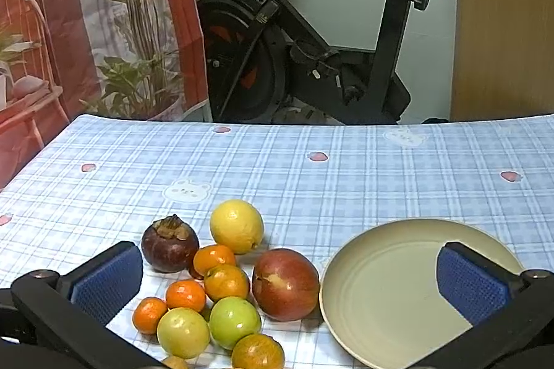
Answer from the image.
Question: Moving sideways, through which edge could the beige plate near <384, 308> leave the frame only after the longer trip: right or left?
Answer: Left.

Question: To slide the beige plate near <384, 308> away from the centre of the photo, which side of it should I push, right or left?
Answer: Left.

